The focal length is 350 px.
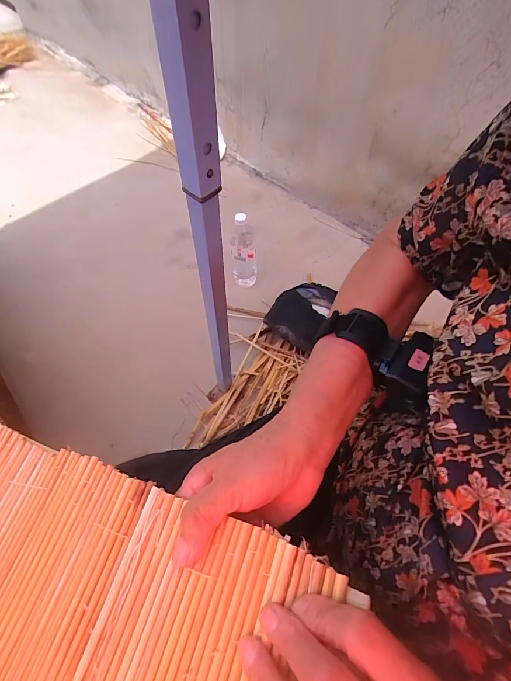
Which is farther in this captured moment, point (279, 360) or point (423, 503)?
point (279, 360)

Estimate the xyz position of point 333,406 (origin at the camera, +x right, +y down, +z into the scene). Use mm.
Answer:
(59, 50, 271)

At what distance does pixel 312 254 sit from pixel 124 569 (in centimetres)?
102.7

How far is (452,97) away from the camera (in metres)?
0.758

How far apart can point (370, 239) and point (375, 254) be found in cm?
90.9

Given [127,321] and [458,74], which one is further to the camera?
[127,321]

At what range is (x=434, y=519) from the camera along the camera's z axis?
24.4 cm

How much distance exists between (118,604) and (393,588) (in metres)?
0.190

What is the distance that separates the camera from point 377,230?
1110mm

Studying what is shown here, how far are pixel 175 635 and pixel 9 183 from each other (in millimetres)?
1823

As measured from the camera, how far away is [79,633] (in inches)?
9.34

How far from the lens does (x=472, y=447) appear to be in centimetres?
21.1

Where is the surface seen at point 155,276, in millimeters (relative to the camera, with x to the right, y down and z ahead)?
(-325, -207, 1145)

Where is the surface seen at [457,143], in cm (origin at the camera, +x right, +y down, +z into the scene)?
(45.5, -44.4, 80.3)

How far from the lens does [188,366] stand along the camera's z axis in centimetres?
97.0

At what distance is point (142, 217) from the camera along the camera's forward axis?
1317 millimetres

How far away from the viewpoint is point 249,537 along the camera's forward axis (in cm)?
23.4

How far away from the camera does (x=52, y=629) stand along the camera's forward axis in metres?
0.244

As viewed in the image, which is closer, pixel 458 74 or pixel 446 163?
pixel 458 74

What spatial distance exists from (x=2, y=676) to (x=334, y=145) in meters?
1.250

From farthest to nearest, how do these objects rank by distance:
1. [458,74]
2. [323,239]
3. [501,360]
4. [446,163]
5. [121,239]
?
[121,239]
[323,239]
[446,163]
[458,74]
[501,360]

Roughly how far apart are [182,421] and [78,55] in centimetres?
207.1

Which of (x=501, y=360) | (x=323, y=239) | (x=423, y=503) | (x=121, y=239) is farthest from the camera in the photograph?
(x=121, y=239)
